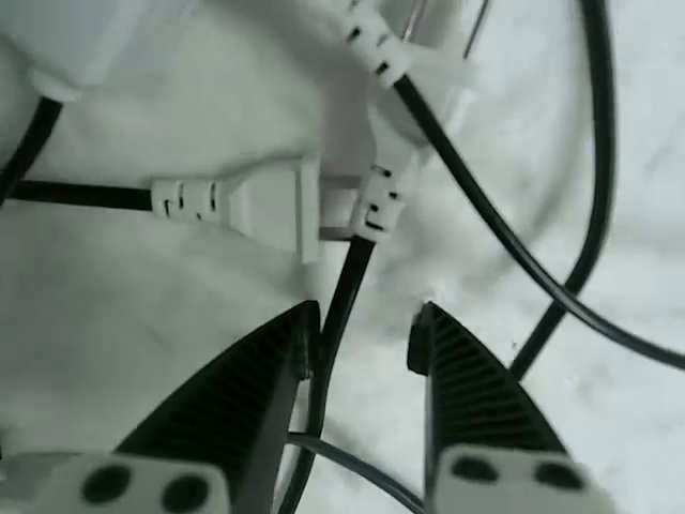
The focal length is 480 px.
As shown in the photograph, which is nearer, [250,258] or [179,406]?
[179,406]

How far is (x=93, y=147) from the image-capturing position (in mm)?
116

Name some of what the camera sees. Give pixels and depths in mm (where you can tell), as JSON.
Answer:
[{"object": "white plug", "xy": [258, 205], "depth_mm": 114}, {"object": "black cable", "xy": [333, 322]}]

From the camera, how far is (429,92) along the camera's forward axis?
0.328 ft

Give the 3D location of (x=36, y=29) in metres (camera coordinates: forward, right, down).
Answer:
(0.085, -0.056, -0.040)

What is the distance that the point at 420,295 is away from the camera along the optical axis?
130 millimetres

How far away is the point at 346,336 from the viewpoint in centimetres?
13.7

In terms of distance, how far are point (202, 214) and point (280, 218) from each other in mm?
20

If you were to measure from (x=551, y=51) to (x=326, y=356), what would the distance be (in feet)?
0.293

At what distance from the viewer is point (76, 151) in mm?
116

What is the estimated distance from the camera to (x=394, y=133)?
0.105 m

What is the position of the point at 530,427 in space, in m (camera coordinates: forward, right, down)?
(0.088, 0.032, 0.031)

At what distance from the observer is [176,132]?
11.4 centimetres

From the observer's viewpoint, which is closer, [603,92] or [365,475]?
[603,92]

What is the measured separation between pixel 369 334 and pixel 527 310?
0.143 feet

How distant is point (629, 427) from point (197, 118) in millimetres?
152

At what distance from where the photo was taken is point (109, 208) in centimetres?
12.2

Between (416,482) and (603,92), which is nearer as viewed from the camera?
(603,92)
